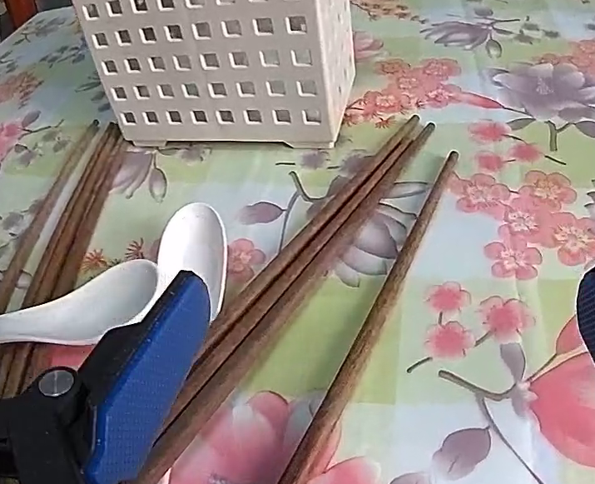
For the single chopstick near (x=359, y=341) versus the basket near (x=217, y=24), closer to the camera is the single chopstick.
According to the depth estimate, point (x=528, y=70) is 31.0 centimeters from the camera.
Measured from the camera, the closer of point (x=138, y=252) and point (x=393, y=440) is point (x=393, y=440).
